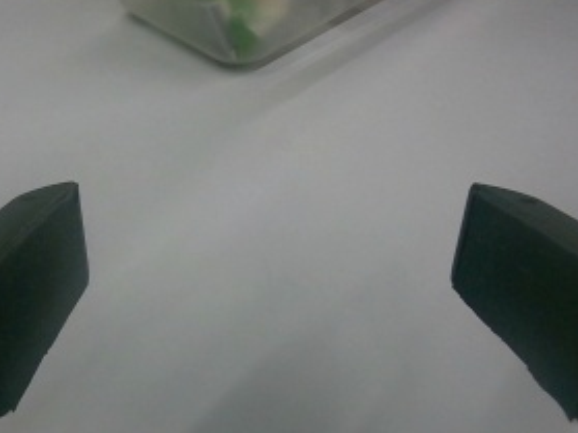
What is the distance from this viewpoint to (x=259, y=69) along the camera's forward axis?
250 mm

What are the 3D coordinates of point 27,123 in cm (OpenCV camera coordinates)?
(-13.4, -4.8, 21.8)

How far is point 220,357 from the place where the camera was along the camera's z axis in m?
0.138

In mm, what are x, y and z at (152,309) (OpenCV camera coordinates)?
(-47, 32, 148)

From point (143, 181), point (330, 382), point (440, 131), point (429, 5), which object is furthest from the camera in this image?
point (429, 5)

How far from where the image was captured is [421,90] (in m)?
0.237

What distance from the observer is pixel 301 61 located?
0.257 m

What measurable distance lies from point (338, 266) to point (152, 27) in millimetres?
215

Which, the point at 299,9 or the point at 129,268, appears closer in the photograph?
the point at 129,268

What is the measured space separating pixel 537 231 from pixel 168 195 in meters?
0.139

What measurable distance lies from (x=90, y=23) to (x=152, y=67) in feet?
0.269

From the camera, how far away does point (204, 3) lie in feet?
0.723

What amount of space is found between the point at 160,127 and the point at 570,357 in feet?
0.615

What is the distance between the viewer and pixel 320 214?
0.179 m

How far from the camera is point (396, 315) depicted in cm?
15.0

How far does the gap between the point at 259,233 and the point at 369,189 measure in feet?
0.165

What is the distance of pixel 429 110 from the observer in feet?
0.740

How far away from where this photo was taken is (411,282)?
159 millimetres

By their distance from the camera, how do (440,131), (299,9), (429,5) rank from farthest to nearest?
(429,5), (299,9), (440,131)

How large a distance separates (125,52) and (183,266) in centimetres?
16.9

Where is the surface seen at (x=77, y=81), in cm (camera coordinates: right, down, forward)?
(-12.0, -7.7, 24.4)

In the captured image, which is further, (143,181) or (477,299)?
(143,181)

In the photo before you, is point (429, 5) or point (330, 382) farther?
point (429, 5)
